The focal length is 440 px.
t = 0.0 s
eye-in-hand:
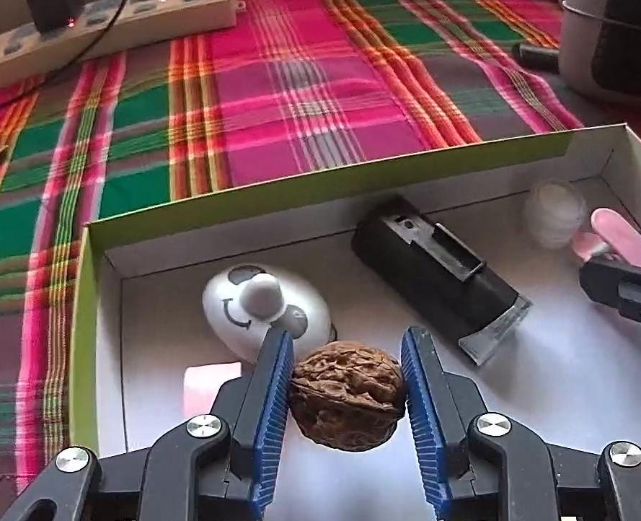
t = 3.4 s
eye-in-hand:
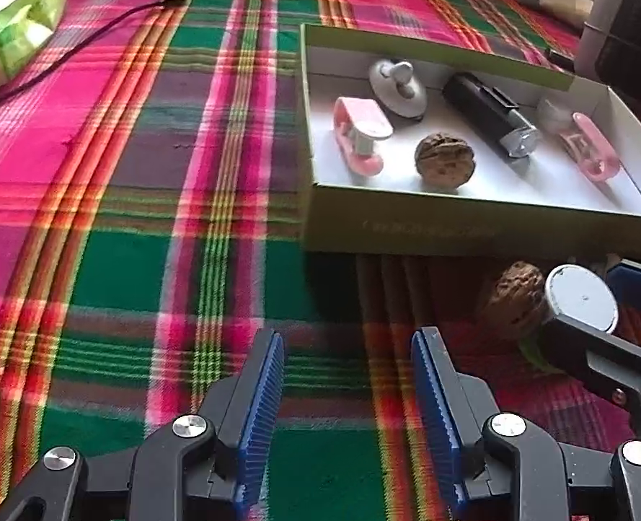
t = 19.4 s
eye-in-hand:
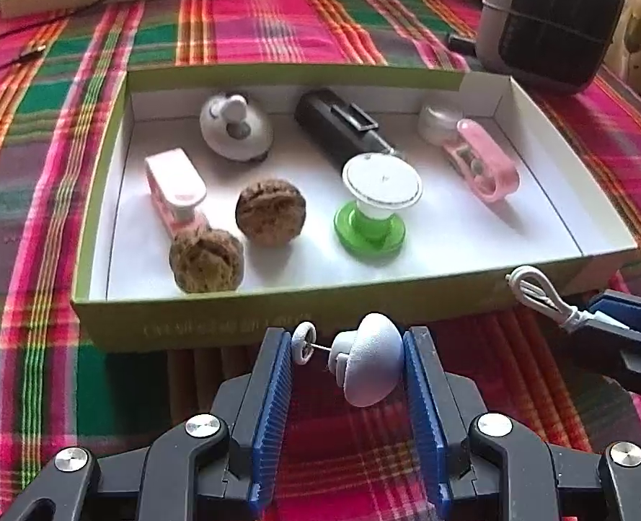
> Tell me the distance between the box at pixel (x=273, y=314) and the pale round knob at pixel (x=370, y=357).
about 47 mm
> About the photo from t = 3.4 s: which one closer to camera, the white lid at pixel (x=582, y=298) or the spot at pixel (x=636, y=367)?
the spot at pixel (x=636, y=367)
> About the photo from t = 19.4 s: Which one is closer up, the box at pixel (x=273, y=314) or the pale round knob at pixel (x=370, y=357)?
the pale round knob
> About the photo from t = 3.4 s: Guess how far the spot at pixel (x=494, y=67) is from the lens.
about 263 mm
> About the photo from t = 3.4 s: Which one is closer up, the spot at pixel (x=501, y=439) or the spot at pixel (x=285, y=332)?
the spot at pixel (x=501, y=439)
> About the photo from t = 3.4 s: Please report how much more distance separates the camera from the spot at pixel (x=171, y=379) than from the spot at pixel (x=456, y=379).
about 47 mm
